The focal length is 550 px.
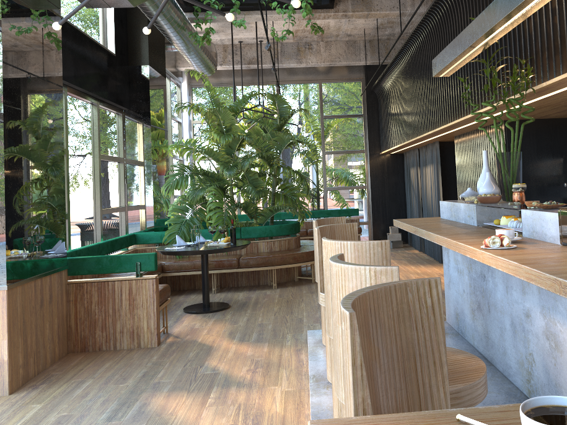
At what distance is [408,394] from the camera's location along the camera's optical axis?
145 centimetres

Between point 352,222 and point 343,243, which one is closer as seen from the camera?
point 343,243

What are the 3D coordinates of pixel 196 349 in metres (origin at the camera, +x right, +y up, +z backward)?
(-0.76, -1.20, -5.11)

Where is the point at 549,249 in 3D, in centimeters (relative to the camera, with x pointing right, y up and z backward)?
(119, -17, -237)

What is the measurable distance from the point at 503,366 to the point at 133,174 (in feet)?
20.2

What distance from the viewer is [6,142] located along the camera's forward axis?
4258mm

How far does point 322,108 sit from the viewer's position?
12.2m

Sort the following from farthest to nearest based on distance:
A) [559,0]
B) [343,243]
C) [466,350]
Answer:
1. [466,350]
2. [559,0]
3. [343,243]

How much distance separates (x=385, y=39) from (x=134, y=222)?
6.50 m

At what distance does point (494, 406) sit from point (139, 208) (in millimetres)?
7811

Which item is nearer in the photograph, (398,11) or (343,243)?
(343,243)

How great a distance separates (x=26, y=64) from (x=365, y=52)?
23.7ft

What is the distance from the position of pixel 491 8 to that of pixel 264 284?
18.7 feet

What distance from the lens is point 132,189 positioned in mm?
8235

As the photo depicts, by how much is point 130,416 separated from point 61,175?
241 centimetres

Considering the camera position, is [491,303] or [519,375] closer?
[519,375]

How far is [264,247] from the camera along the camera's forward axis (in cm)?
814

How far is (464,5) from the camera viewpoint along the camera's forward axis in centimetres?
547

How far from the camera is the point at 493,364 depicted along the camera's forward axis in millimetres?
3634

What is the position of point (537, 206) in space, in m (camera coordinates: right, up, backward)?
(1.35, 0.03, -2.82)

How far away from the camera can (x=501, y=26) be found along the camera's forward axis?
3167 mm

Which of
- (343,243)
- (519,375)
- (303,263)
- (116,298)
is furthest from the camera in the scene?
(303,263)

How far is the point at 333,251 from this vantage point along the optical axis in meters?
2.69
